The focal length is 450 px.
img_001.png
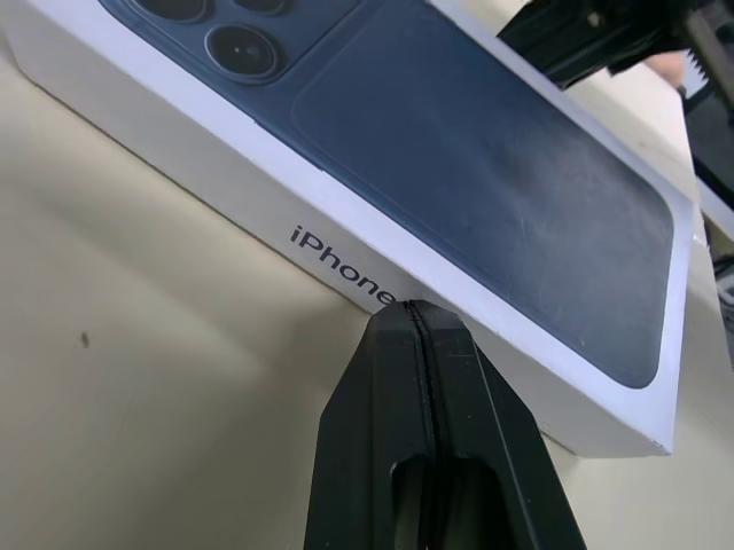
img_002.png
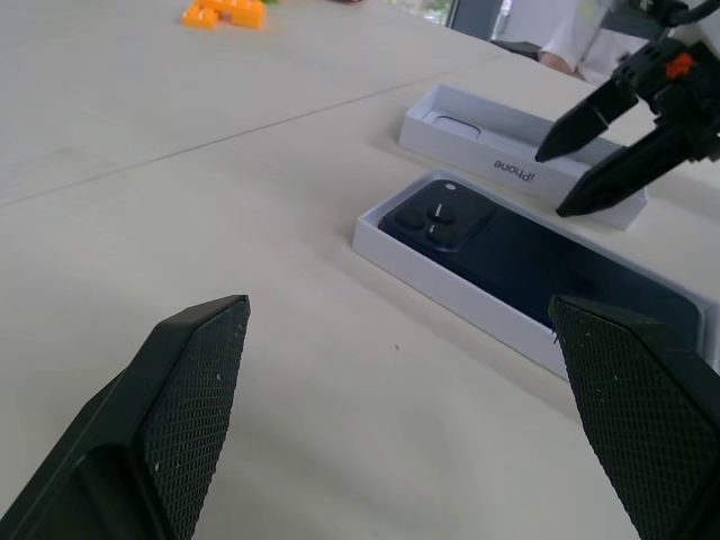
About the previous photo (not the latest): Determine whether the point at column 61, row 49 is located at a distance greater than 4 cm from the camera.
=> yes
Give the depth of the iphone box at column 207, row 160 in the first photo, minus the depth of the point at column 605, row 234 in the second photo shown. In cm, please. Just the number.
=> -19.7
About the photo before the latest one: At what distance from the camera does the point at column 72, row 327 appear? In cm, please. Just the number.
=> 8.3
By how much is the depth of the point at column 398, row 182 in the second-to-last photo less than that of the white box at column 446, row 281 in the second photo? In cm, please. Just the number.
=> 10.8
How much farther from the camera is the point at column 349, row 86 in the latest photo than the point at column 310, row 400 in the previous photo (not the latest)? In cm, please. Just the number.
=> 30.6
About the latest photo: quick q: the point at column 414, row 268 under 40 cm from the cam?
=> yes
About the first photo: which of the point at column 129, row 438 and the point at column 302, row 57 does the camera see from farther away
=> point at column 302, row 57
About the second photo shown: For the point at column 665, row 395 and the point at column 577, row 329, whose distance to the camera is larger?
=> point at column 577, row 329
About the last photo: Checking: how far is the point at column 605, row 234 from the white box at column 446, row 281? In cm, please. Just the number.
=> 15.1
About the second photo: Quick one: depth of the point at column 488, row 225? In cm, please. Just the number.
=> 23.8
